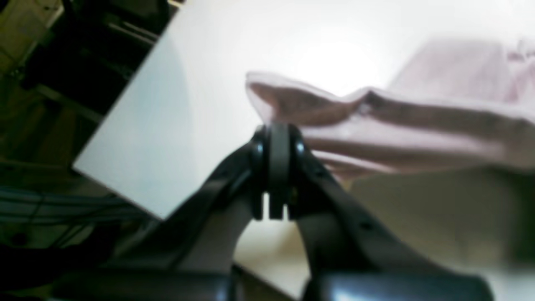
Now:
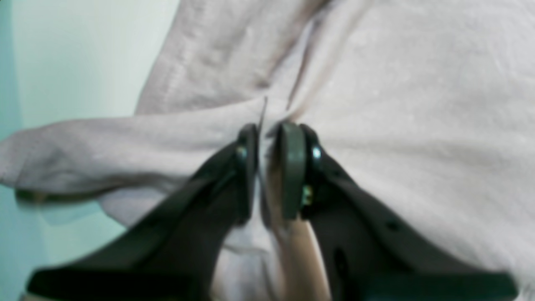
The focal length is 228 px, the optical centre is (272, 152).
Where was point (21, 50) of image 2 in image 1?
[193, 82]
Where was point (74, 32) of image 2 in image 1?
[217, 75]
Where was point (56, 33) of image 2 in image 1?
[209, 75]
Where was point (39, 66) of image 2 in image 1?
[200, 88]
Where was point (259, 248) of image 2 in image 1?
hidden
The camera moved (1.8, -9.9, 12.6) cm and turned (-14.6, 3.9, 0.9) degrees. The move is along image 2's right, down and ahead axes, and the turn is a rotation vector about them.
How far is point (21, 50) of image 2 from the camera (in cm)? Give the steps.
Same point in image 1: (193, 82)
Lens distortion: too large to triangulate
Depth: about 12.2 cm
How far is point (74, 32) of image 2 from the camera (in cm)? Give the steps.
Same point in image 1: (217, 75)
Lens distortion: small
Without the rotation = (217, 75) rotated by (14.6, -3.9, -0.9) degrees = (190, 1)
Disparity in x = 190 - 74 = 116 px
Pixels from centre = 190 - 272 = -82 px
Depth = (focal length * move right - pixels from centre * move ahead) / disparity = (228 * 1.8 - (-82) * 12.6) / 116 = (410.4 - (-1033.2)) / 116 = 1443.6 / 116 = 12.4 cm
